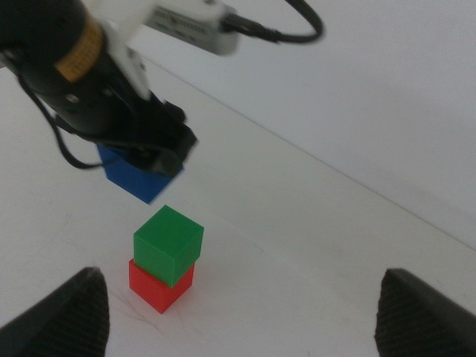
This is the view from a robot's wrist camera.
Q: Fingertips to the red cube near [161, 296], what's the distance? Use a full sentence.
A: The gap from the gripper tips to the red cube near [161, 296] is around 37.1 cm.
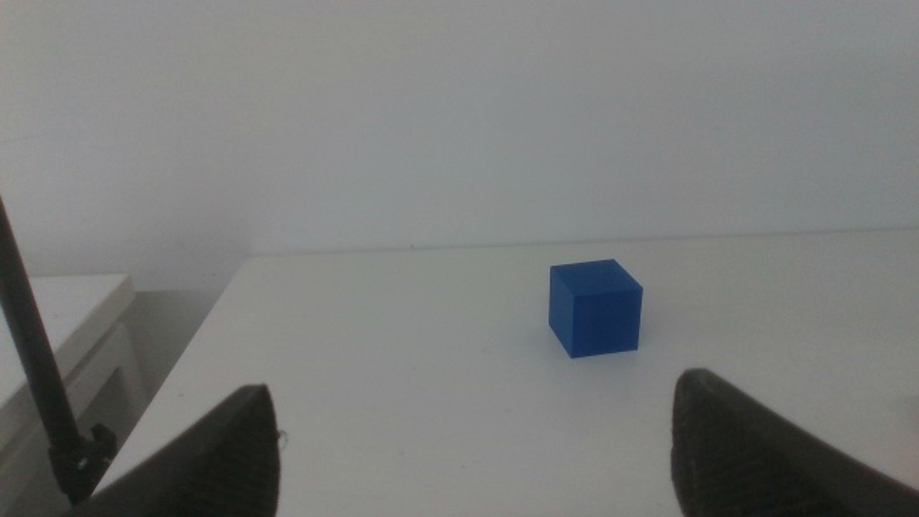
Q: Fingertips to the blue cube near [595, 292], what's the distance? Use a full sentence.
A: The gap from the gripper tips to the blue cube near [595, 292] is around 33.8 cm.
